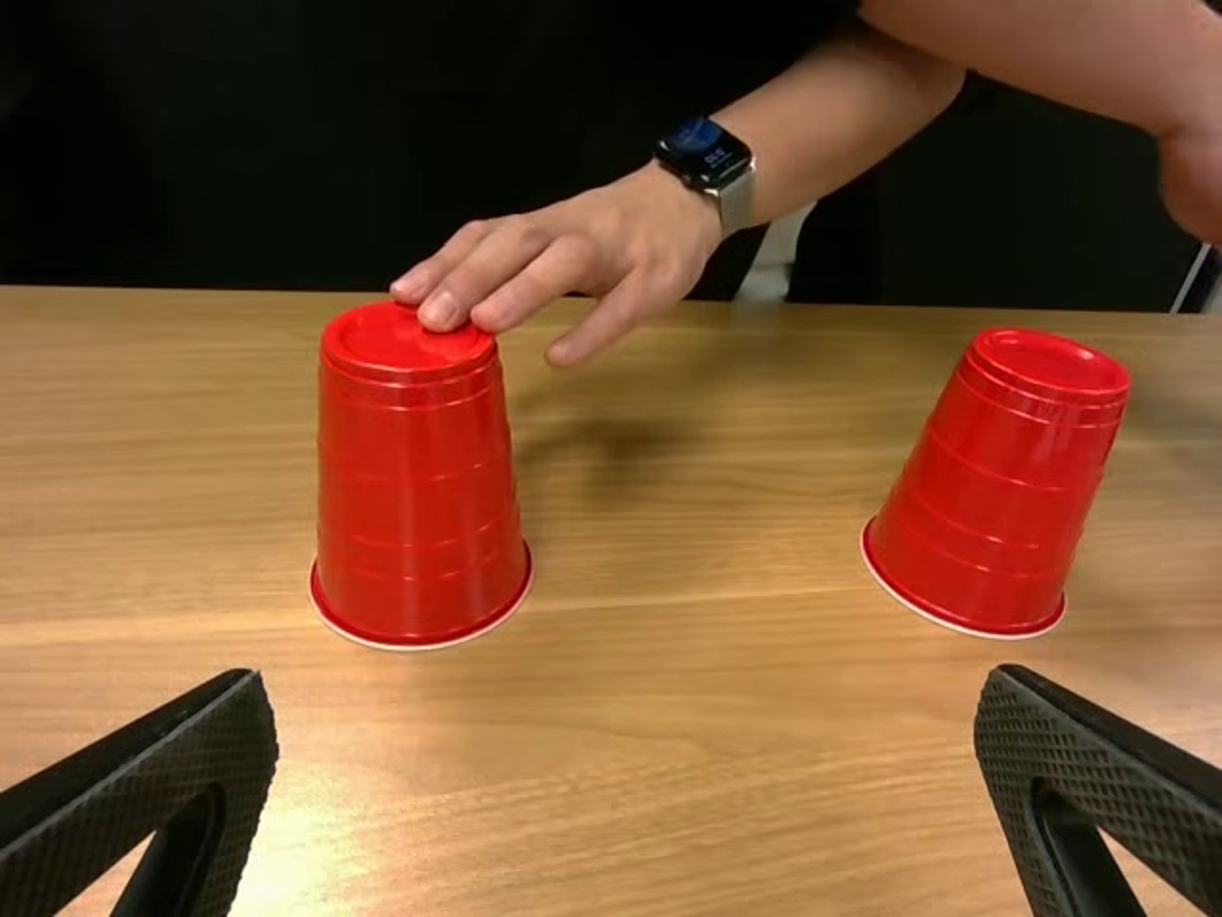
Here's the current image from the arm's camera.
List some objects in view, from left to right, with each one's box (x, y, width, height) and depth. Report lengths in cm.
red plastic cup: [311, 302, 220, 348], 27.4 cm
black smartwatch: [655, 118, 99, 119], 36.4 cm
red plastic cup: [861, 329, 269, 309], 31.5 cm

